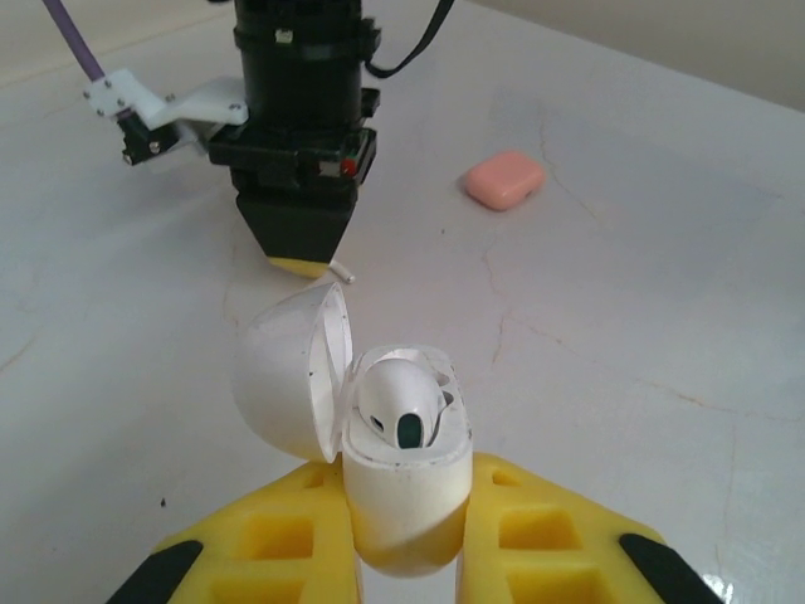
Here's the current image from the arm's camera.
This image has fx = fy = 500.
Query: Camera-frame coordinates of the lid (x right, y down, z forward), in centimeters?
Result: [-1.6, 0.7, 7.1]
